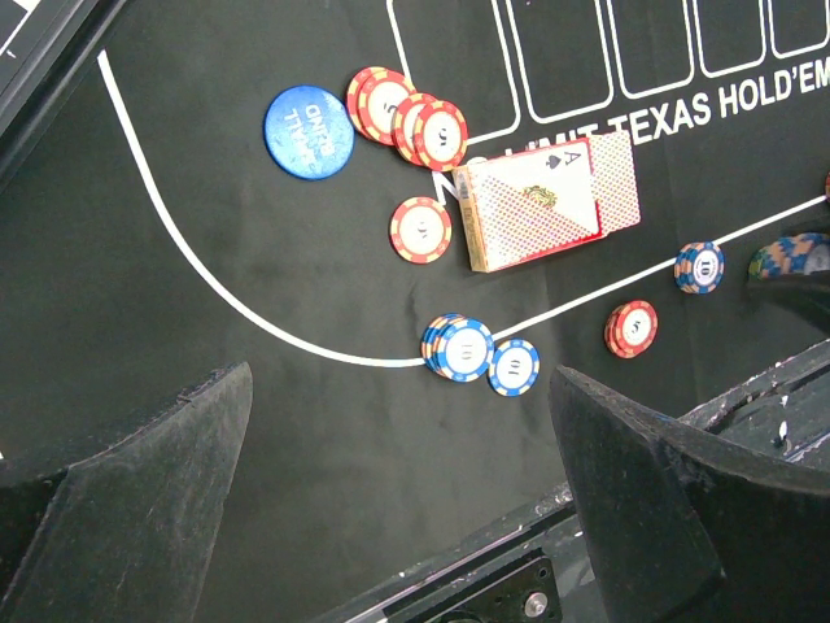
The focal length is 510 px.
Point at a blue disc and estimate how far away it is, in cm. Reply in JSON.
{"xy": [309, 133], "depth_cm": 27.5}
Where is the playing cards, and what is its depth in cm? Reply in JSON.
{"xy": [545, 195], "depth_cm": 31.5}
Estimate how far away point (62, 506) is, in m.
0.070
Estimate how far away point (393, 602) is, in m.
0.348
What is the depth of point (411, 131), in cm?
29.0
